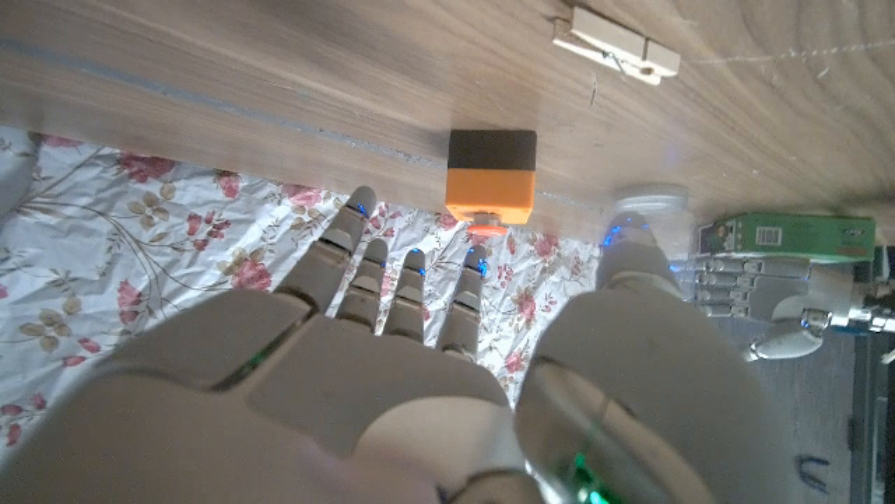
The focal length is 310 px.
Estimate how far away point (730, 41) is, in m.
0.155
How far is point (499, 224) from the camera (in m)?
0.294
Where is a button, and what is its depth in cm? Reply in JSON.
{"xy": [490, 174], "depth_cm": 26.7}
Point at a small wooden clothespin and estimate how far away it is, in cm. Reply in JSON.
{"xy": [616, 46], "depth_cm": 15.8}
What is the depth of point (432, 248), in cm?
66.3
